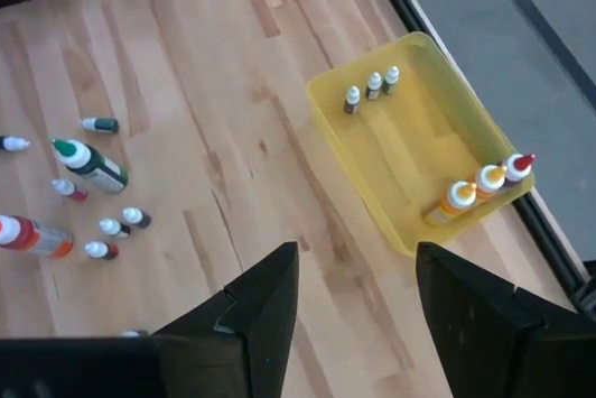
**How far apart are the jaw tips and the green-labelled bottle seen at (84, 162)? Answer in a sentence.**
The distance from the fingertips to the green-labelled bottle seen at (84, 162) is 0.402 m.

**Is the translucent yellow tray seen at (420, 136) to your left, gripper-wise? Write 1 for yes and 0 for no.**
0

**How much approach distance remains between the fingertips and the white cap seen at (353, 93)? Answer in a sentence.**
Along the gripper's pointing direction, the white cap seen at (353, 93) lies ahead of the fingertips by 0.404 m.

